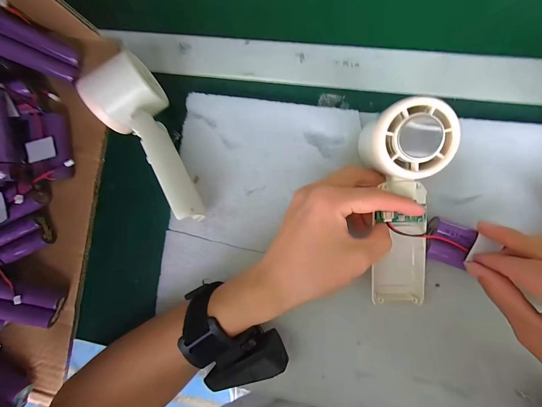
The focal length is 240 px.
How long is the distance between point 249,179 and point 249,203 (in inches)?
0.91

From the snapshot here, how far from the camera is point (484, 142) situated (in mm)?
215

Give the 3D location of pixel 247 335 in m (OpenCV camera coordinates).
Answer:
(-0.020, 0.110, 0.203)

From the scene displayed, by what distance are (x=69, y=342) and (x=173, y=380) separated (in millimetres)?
132

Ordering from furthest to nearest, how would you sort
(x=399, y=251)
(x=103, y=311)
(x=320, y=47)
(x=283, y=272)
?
1. (x=103, y=311)
2. (x=320, y=47)
3. (x=399, y=251)
4. (x=283, y=272)

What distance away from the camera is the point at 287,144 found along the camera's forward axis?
0.765ft

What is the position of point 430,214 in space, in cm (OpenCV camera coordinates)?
(14.5, 1.0, 22.2)

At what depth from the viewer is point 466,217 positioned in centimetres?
21.7

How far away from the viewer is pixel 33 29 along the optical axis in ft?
0.770

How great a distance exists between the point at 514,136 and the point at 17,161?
0.464 meters

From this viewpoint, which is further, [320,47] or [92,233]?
[92,233]

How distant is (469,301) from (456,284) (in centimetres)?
1.6

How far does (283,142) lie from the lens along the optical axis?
0.234 meters

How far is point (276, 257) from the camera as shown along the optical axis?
7.07 inches

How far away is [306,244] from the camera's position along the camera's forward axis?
6.70 inches

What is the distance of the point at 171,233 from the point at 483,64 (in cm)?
33.8

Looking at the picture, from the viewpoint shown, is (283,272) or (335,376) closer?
(283,272)

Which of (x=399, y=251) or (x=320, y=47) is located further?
(x=320, y=47)

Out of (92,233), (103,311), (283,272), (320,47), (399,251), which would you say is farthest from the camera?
(103,311)

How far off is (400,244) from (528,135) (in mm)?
144

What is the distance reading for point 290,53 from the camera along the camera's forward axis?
246 millimetres

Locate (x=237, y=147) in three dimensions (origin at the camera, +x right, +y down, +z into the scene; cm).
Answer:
(-3.4, -5.6, 24.1)

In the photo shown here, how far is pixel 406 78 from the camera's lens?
23.9cm
